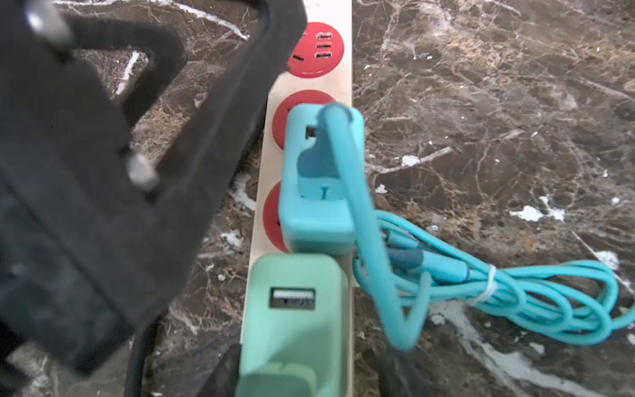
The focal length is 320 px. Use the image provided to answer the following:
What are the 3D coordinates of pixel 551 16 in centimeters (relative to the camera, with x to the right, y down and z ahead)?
(14.9, -10.9, 19.7)

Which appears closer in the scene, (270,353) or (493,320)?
(270,353)

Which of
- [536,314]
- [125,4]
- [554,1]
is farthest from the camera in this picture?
[125,4]

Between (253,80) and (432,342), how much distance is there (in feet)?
0.44

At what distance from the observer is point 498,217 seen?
16.3cm

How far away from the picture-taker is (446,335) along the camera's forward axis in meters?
0.15

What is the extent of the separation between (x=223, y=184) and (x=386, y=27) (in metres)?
0.20

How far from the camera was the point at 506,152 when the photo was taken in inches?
6.81

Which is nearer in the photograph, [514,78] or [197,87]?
[514,78]

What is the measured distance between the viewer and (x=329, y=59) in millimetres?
171

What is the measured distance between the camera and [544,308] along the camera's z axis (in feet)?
0.45

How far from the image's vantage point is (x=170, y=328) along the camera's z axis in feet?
0.54

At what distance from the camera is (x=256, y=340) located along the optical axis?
0.265ft

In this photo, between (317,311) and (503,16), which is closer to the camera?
(317,311)

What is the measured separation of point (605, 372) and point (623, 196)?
0.258 feet

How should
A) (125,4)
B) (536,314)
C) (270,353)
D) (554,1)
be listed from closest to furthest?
(270,353) → (536,314) → (554,1) → (125,4)

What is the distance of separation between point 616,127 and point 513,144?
0.05 meters

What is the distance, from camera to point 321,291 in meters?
0.08

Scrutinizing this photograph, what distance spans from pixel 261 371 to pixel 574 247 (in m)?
0.16

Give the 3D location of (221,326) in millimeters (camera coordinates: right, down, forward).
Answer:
(-49, 60, 163)

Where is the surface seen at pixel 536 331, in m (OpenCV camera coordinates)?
(0.092, 0.052, 0.137)

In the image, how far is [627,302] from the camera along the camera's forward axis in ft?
0.47

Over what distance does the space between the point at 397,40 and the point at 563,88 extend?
0.10m
